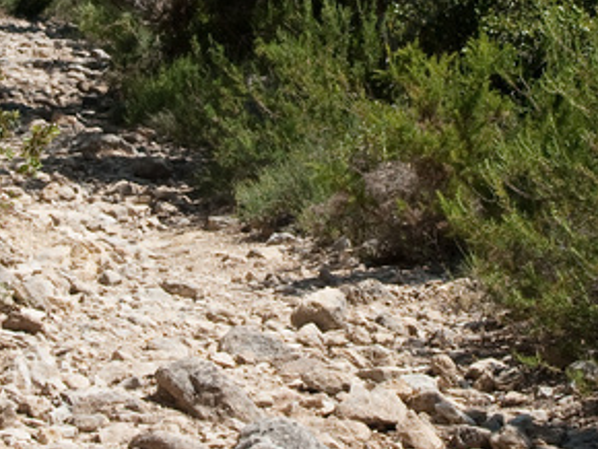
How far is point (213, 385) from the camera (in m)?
5.781
